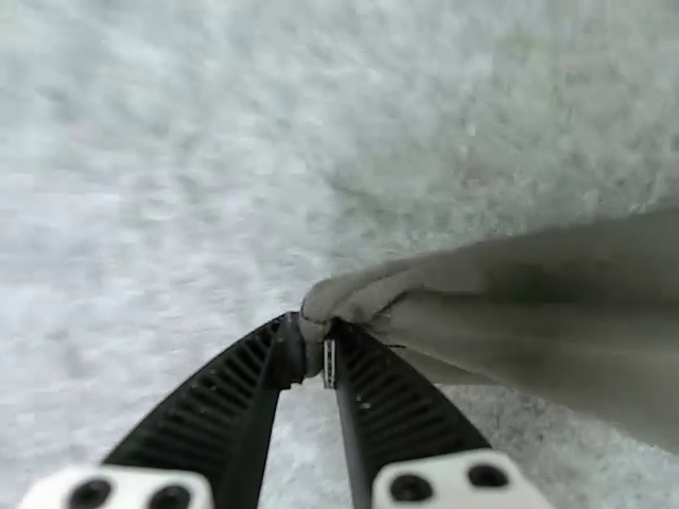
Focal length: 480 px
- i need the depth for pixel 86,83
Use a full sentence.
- Pixel 86,83 lies at roughly 0.120 meters from the camera.
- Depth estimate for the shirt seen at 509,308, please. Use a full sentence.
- The shirt seen at 509,308 lies at roughly 0.136 meters from the camera.
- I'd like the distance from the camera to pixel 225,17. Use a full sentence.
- The depth of pixel 225,17 is 0.116 meters.
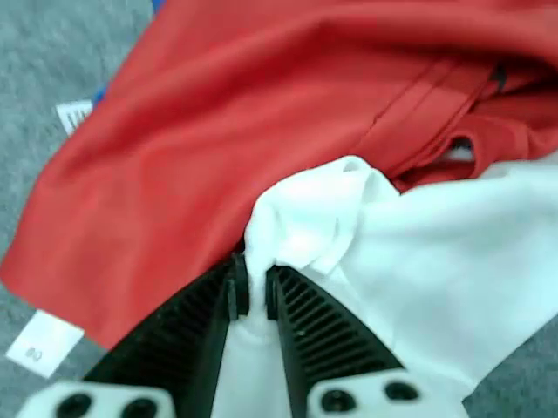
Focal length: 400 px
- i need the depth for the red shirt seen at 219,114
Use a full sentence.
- The red shirt seen at 219,114 lies at roughly 0.149 meters from the camera.
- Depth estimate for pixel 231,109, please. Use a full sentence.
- Pixel 231,109 lies at roughly 0.148 meters from the camera.
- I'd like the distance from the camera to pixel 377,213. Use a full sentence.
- The depth of pixel 377,213 is 0.139 meters.
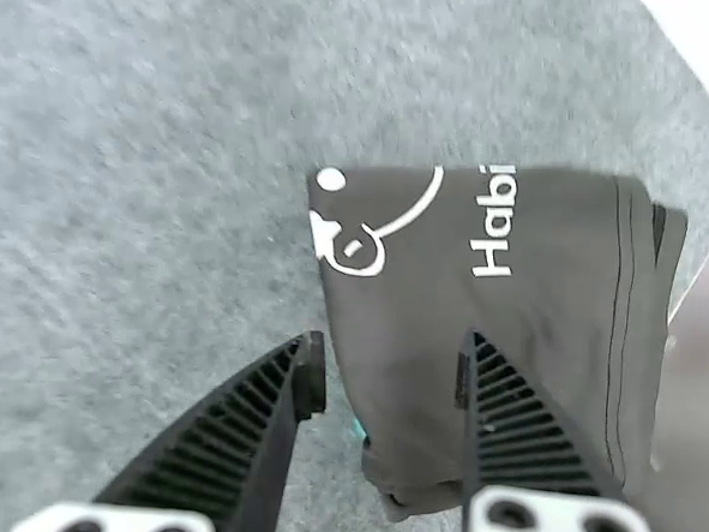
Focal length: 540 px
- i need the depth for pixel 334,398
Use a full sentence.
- Pixel 334,398 lies at roughly 0.255 meters from the camera.
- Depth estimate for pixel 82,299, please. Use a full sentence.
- Pixel 82,299 lies at roughly 0.230 meters from the camera.
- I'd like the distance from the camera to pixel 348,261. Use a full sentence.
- The depth of pixel 348,261 is 0.234 meters.
